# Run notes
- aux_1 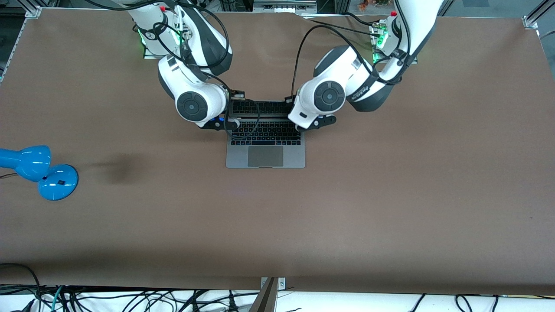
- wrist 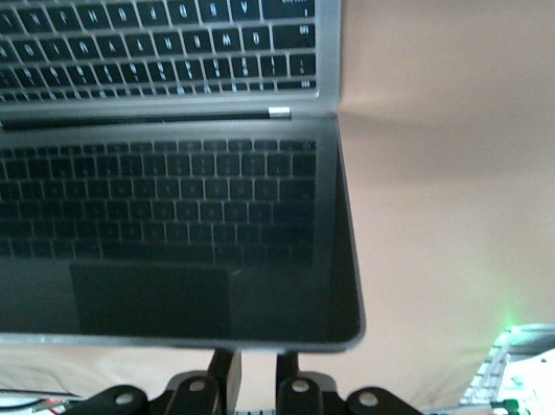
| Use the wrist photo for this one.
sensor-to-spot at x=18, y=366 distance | 61 cm |
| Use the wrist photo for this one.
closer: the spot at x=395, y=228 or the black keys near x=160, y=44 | the black keys near x=160, y=44 |
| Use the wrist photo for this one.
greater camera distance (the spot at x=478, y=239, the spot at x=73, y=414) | the spot at x=478, y=239 |
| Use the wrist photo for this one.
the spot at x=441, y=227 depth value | 37 cm |
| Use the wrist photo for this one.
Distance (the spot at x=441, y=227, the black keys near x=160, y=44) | 28 cm |
